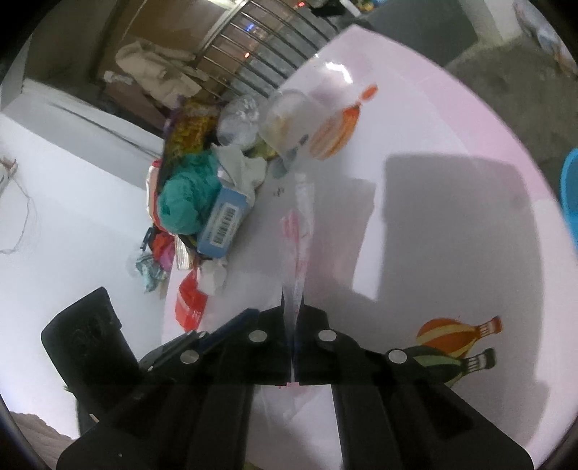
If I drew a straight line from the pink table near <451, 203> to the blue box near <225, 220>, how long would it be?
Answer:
18 cm
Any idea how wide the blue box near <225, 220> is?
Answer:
3 cm
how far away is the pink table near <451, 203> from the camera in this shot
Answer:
9 cm
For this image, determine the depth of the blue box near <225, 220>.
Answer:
21 cm
